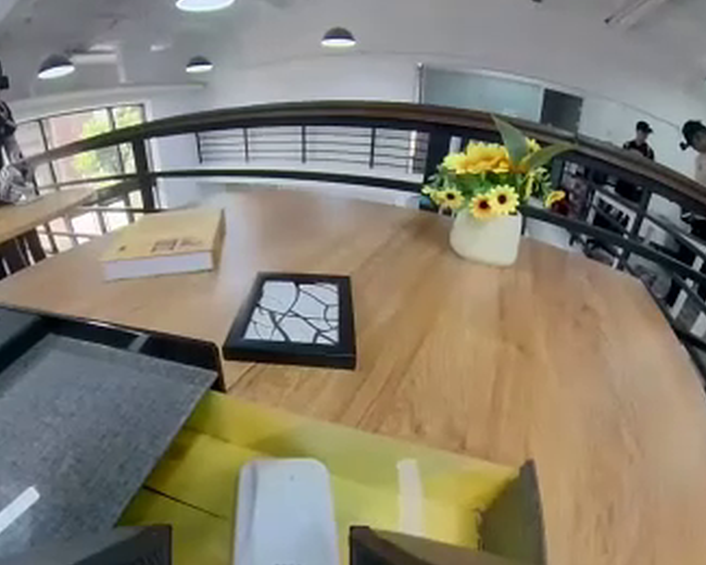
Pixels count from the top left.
State how much farther from the camera the surface at (48, 137) is than the surface at (240, 285).

3673 mm.

Which is nearer to us in this shot, the surface at (374, 122) or the surface at (59, 533)?

The surface at (59, 533).

Tell me if the surface at (381, 164) is nearer to the camera than 3000 mm.

No.

Am I right that the surface at (450, 292) is closer to the camera than the surface at (185, 535), or not?

No.

How distant is the surface at (374, 122) from the surface at (48, 137)?

6256 mm.

Taking depth into account, what's the distance between the surface at (59, 533) and the surface at (185, 535)?

72 mm.

